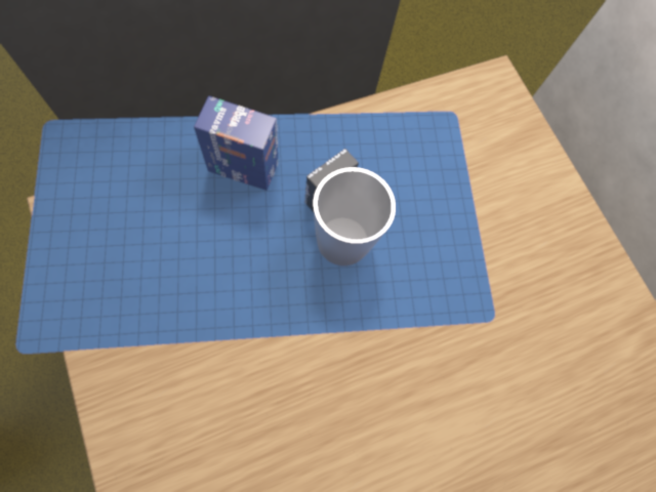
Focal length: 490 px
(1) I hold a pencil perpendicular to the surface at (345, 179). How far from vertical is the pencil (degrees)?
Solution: 87
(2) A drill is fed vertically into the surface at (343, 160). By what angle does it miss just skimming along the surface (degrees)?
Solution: 90
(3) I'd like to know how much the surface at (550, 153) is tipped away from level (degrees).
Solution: 0
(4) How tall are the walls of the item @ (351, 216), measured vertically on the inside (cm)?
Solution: 11
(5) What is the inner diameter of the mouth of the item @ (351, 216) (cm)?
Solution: 8
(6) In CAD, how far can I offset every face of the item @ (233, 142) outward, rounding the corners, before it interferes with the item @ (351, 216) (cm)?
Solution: 8
